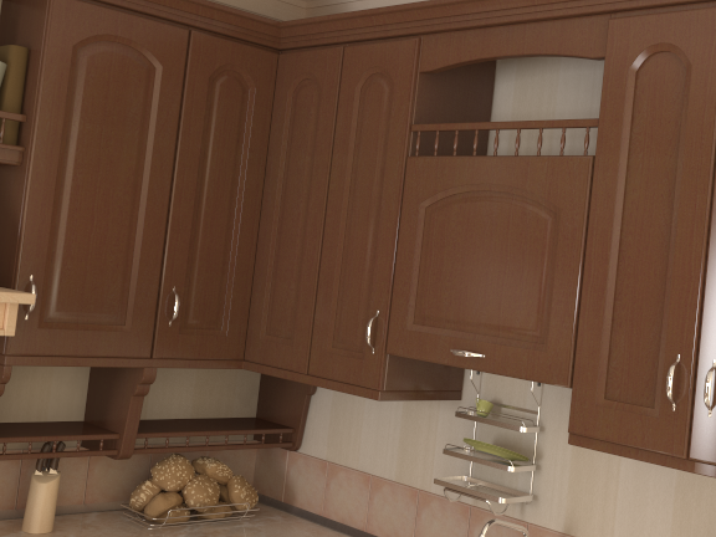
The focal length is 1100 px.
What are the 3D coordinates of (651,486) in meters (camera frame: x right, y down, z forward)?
(0.68, 0.51, 2.54)

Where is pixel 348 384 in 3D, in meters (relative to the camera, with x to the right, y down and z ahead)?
(-0.02, 0.30, 2.92)

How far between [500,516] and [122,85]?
1509 millimetres

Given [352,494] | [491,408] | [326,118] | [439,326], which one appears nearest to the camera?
[439,326]

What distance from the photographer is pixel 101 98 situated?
2.94 meters

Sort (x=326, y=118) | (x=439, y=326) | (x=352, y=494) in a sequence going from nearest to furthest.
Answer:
(x=439, y=326) → (x=326, y=118) → (x=352, y=494)

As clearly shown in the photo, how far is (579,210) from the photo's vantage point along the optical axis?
2.38m

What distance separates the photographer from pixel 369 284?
114 inches

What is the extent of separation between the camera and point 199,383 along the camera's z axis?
3.55m

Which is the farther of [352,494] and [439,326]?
[352,494]

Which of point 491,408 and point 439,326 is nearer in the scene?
point 439,326

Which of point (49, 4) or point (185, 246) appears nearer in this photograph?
point (49, 4)

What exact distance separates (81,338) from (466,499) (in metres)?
1.10

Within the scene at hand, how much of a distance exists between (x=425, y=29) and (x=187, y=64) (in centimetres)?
71

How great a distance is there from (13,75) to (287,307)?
0.95m

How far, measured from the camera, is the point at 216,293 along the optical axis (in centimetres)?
321

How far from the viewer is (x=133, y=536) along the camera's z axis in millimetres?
3089

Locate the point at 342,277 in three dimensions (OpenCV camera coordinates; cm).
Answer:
(-4, 2, 299)

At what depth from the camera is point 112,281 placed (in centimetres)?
300

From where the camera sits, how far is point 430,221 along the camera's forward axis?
274 cm

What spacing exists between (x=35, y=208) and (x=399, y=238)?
0.91 metres

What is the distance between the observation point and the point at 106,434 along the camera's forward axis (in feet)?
10.2

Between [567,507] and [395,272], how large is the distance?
73cm
